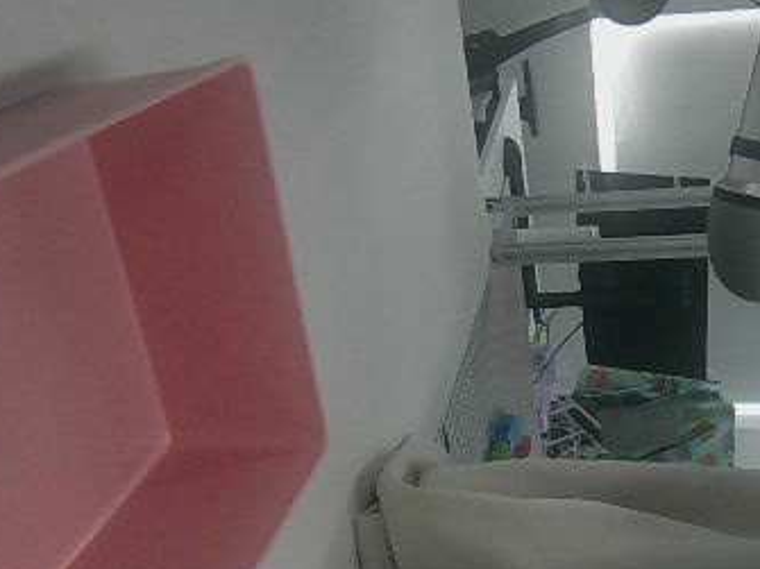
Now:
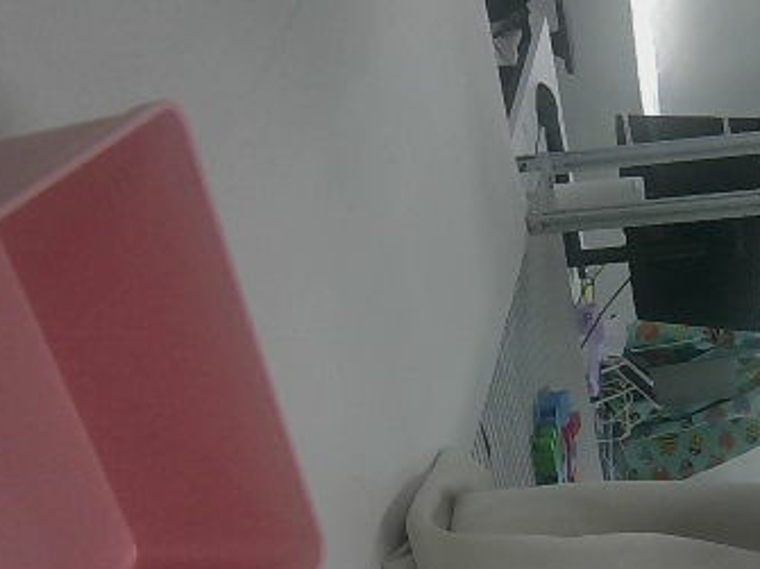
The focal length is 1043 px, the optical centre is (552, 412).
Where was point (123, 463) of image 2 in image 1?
[167, 359]
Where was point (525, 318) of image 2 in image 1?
[484, 339]
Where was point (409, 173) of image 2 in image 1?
[392, 184]
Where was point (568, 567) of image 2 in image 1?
[520, 524]
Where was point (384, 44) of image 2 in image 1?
[378, 69]
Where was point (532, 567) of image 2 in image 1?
[488, 522]
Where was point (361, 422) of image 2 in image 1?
[343, 389]
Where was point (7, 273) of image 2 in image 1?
[95, 190]
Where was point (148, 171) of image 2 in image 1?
[219, 112]
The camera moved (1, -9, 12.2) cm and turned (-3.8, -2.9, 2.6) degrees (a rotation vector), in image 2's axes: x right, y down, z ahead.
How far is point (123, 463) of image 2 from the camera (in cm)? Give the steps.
Same point in image 1: (167, 359)
Lens distortion: small
With the camera's turn undone = (167, 359) rotated by (3.8, 2.9, -2.6) degrees = (221, 307)
Disparity in y = 307 - 463 = -156 px
Pixels from centre = 307 - 412 = -105 px
Depth = (focal length * move down - pixels from centre * move ahead) / disparity = (1043 * (-9) - (-105) * 12.2) / (-156) = (-9387 - (-1281)) / (-156) = -8106 / (-156) = 52.0 cm
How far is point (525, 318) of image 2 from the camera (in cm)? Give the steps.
Same point in image 1: (484, 339)
Lens distortion: small
With the camera's turn undone = (484, 339) rotated by (3.8, 2.9, -2.6) degrees = (532, 271)
Disparity in y = 271 - 318 = -47 px
Pixels from centre = 271 - 412 = -141 px
Depth = (focal length * move down - pixels from centre * move ahead) / disparity = (1043 * (-9) - (-141) * 12.2) / (-47) = (-9387 - (-1720.2)) / (-47) = -7666.8 / (-47) = 163.1 cm
